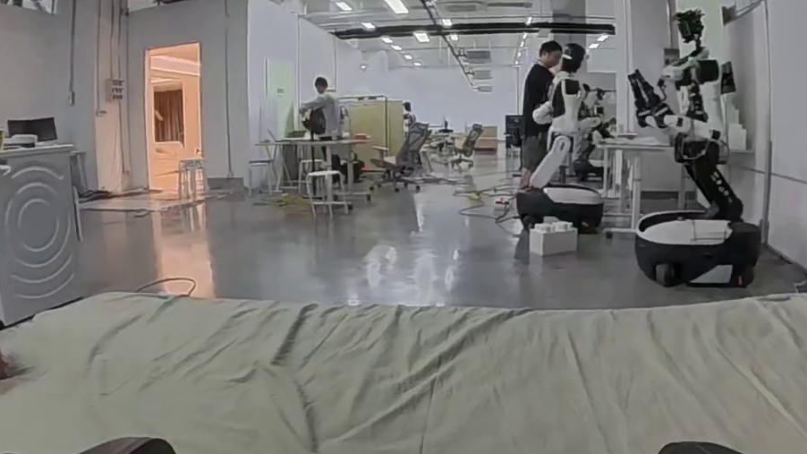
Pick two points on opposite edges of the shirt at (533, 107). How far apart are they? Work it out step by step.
Actual size ~ 63.1 cm
Endpoints: (528, 134), (542, 64)
Size in pixels = sqrt((542 - 528)**2 + (134 - 64)**2) = 71 px
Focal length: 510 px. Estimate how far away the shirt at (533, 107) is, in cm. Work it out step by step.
Depth = focal length * actual size / size in pixels = 510 * 63.1 / 71 = 453.3 cm
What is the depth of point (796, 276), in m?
2.42
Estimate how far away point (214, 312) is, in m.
1.00
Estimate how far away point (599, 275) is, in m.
2.87
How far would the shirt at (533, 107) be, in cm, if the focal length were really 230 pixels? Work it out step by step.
Depth = focal length * actual size / size in pixels = 230 * 63.1 / 71 = 204.4 cm
